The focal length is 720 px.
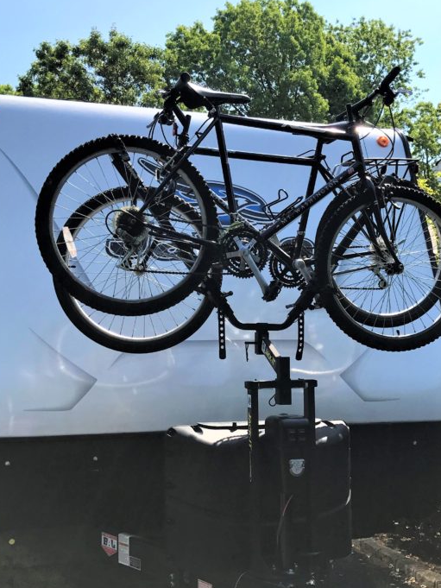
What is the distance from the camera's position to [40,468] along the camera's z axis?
3.26 metres

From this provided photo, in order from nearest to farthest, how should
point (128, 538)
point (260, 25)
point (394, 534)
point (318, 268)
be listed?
point (318, 268)
point (128, 538)
point (394, 534)
point (260, 25)

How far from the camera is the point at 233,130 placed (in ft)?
12.2

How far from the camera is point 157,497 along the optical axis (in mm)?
3462

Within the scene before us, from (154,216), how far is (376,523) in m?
1.99

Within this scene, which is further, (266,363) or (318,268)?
(266,363)

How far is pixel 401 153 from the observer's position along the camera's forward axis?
13.3 ft

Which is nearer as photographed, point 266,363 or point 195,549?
point 195,549

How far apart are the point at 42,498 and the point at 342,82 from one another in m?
24.5

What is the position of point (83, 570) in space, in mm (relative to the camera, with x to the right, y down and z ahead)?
(-836, 1684, 4367)

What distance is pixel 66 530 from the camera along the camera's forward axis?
12.1 feet

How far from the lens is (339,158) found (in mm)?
3836

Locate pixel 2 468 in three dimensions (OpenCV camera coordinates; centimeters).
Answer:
(-97, 78, 320)

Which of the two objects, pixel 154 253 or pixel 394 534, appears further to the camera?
pixel 394 534

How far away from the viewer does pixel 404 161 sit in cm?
312

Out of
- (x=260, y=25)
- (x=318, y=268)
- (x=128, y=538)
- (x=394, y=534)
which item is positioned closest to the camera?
(x=318, y=268)

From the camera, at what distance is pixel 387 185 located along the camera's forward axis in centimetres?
303

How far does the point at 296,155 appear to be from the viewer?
12.4 feet

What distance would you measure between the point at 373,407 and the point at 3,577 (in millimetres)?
2843

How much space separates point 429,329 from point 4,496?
203 cm

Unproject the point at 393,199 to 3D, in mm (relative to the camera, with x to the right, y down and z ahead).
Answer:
(736, -403, 3035)

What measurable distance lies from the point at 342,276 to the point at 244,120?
947 mm

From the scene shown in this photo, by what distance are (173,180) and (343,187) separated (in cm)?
74
